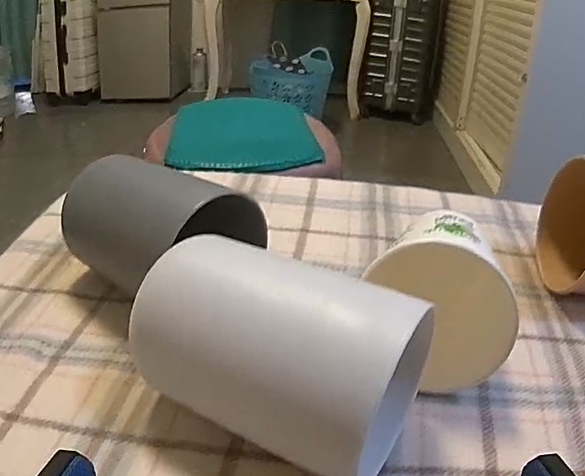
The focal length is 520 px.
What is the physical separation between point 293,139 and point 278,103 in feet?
0.569

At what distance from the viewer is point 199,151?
60.4cm

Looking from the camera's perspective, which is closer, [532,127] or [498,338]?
[498,338]

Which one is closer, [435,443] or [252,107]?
[435,443]

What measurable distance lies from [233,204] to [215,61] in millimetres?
2441

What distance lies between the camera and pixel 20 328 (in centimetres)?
24.8

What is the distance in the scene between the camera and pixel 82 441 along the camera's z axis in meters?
0.189

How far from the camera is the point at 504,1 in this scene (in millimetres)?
1514

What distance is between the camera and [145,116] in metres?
2.397

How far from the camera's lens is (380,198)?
400mm

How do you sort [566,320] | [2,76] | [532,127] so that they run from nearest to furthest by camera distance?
[566,320]
[532,127]
[2,76]

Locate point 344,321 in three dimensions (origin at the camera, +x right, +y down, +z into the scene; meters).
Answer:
(0.016, 0.026, 0.158)

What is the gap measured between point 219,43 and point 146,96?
475 mm

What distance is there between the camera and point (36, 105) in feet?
8.712

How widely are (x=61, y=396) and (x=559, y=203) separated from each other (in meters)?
0.318

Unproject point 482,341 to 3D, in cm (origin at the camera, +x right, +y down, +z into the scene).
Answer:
(8.0, 4.2, 20.4)

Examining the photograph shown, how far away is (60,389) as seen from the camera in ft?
0.699

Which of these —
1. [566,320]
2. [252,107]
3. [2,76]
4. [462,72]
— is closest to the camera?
[566,320]

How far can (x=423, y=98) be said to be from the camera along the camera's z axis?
2431 mm

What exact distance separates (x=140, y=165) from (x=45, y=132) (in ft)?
7.471

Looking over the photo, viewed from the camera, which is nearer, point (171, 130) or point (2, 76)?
point (171, 130)

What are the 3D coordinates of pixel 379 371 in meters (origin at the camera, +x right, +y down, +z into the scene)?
(0.025, 0.039, 0.145)

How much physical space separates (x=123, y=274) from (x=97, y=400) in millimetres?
62
